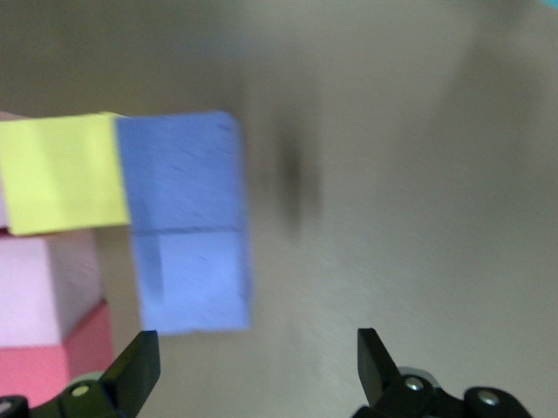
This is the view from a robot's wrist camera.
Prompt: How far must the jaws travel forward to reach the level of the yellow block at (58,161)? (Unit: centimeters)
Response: 1.9

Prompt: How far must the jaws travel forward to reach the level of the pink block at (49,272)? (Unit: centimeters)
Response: 2.3

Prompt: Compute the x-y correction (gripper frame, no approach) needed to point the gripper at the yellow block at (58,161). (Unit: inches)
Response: 4.1 left, then 3.3 up

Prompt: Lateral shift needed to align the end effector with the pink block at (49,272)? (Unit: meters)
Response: 0.116 left

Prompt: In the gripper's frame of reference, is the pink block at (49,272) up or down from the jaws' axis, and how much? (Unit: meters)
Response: 0.023 up

